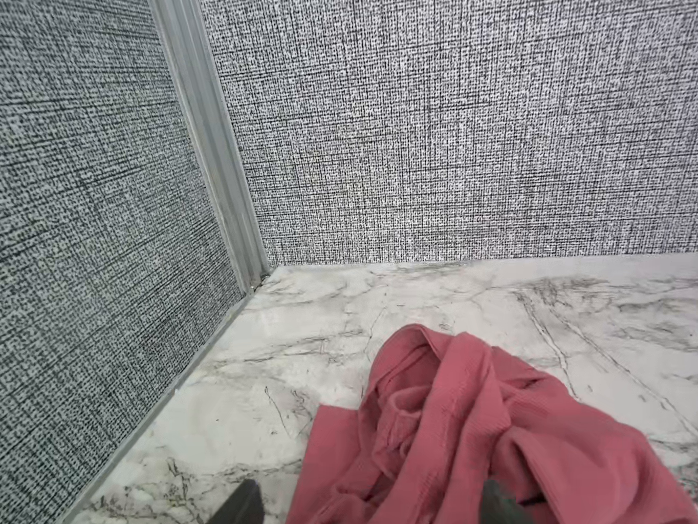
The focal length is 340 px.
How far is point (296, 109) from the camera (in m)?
0.457
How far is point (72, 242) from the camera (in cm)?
30.6
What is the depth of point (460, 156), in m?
0.456
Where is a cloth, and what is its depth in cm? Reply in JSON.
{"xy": [462, 417], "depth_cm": 19.8}
